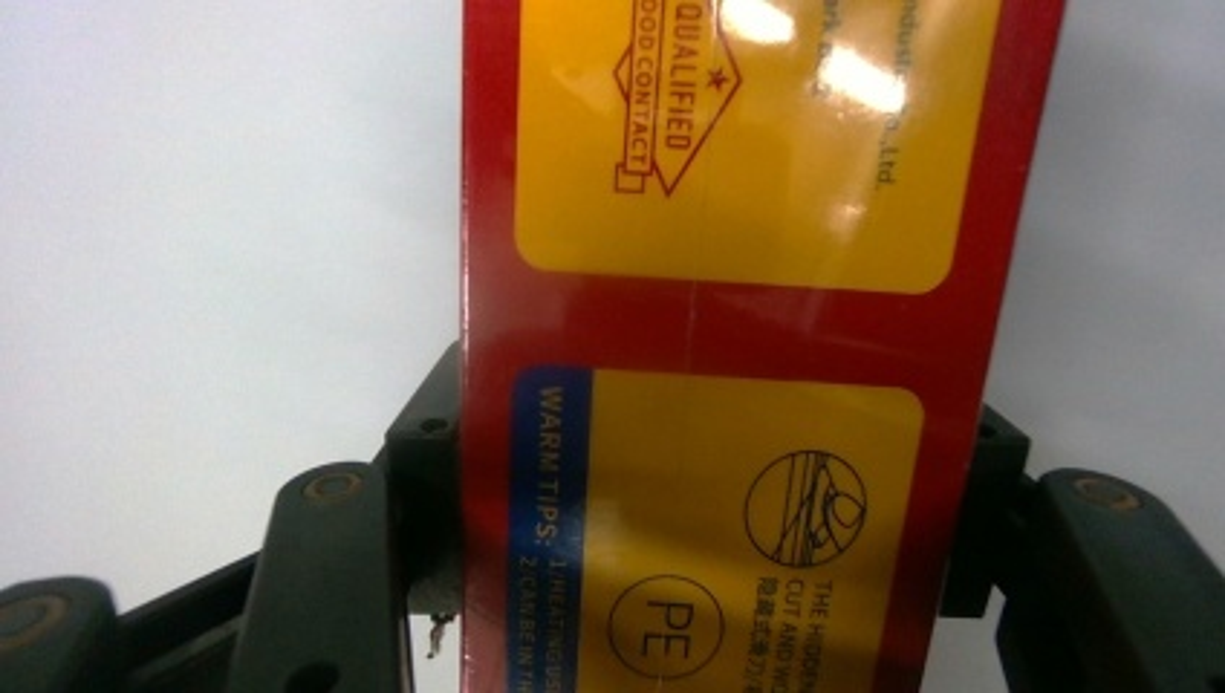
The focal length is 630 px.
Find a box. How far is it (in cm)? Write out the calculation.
Position in the image: (720, 347)
Edges: (463, 346), (989, 346)
Apparent size = 989 − 463 = 526 px
True size ≈ 5.2 cm
Depth = focal length × true size ÷ apparent size = 630 × 5.2 ÷ 526 = 6.2 cm
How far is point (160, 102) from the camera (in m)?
0.14
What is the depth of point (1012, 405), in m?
0.12
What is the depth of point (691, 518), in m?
0.07
